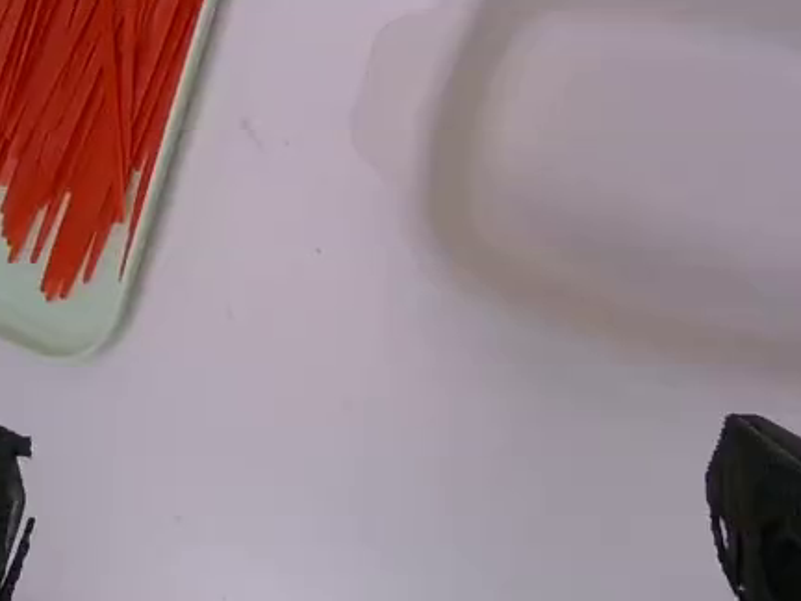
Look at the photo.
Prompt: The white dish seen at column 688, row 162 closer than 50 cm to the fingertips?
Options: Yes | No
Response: Yes

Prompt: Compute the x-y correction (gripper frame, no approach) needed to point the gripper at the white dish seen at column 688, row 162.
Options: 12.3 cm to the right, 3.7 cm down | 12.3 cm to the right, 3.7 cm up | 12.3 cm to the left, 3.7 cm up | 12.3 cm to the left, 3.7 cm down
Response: 12.3 cm to the right, 3.7 cm down

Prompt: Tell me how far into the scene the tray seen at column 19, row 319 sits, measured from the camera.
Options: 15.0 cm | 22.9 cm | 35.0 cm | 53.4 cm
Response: 35.0 cm

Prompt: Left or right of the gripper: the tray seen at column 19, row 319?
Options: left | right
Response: left

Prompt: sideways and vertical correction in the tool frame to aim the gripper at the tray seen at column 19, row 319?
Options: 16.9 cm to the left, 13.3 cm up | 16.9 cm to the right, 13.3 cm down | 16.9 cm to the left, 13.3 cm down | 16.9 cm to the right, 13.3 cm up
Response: 16.9 cm to the left, 13.3 cm down

